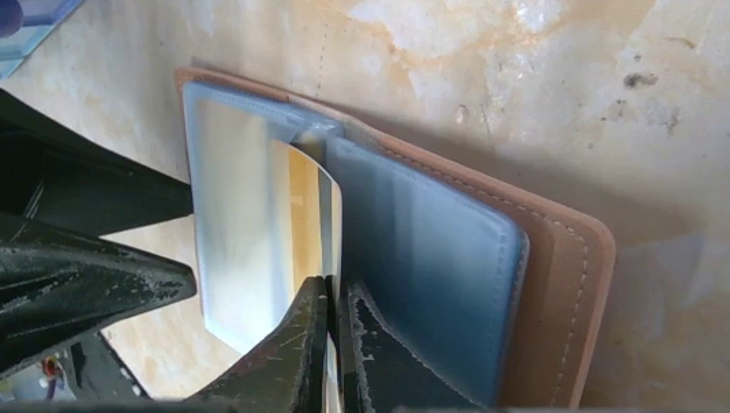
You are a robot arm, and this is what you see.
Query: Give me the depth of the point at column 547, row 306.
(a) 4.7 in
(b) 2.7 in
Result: a
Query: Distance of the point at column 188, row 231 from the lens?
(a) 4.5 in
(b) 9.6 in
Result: b
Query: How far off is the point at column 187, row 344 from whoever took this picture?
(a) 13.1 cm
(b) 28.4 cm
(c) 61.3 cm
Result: b
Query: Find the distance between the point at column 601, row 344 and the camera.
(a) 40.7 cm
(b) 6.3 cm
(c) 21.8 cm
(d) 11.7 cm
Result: d
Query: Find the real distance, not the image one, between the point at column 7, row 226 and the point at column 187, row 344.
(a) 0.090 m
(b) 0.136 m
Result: b
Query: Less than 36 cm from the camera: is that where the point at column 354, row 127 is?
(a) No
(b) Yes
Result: b
